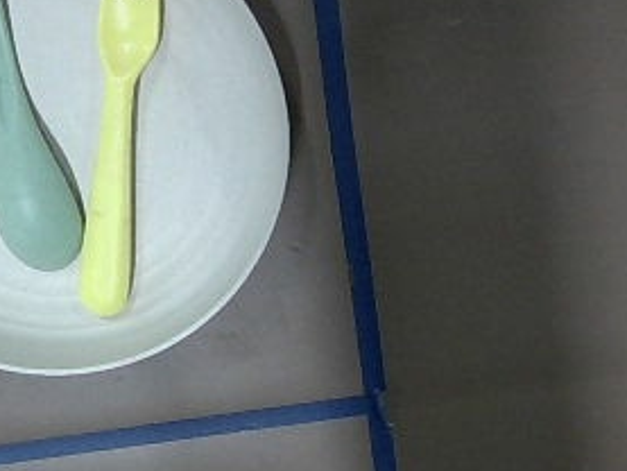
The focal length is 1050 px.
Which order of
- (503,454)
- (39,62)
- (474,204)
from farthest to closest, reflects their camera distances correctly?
1. (503,454)
2. (474,204)
3. (39,62)

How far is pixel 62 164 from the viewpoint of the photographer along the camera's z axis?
445 mm

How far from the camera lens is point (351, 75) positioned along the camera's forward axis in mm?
440

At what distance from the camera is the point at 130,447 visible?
0.479 metres

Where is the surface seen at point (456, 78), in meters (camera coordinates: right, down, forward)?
(0.058, -0.065, 0.442)

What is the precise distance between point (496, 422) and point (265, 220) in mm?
144

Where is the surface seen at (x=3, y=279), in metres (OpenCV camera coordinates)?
(-0.137, 0.020, 0.454)

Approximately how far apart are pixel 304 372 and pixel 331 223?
71 millimetres

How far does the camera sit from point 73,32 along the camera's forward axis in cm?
42.7

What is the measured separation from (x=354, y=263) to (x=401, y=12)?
109 mm

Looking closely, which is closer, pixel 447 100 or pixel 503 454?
pixel 447 100

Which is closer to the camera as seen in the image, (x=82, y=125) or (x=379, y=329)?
(x=82, y=125)

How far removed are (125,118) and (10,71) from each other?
0.051m

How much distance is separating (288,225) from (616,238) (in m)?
0.141

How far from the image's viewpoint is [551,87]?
17.54 inches

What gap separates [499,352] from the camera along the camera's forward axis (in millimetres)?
477

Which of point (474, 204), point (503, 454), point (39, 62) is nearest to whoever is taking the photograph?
point (39, 62)

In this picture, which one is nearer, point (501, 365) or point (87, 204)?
point (87, 204)

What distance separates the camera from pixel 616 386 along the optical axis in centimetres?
48.4

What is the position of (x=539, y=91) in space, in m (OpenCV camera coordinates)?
(0.093, -0.059, 0.446)

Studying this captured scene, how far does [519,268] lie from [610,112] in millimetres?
75

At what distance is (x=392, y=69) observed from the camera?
440 mm

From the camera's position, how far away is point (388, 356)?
47.5cm
